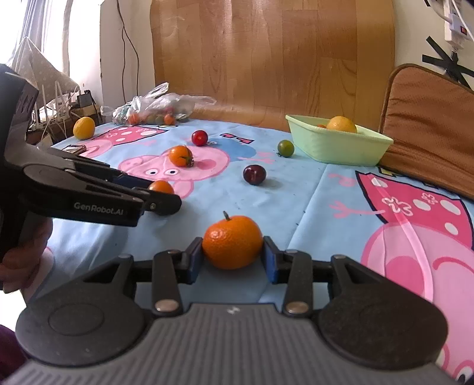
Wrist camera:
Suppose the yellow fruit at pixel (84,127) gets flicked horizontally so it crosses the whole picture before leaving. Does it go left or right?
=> Right
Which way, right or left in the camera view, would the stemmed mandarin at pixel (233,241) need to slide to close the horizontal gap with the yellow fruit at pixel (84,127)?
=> Left
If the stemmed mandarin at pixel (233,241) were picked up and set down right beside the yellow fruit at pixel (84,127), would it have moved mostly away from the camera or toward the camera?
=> Away from the camera
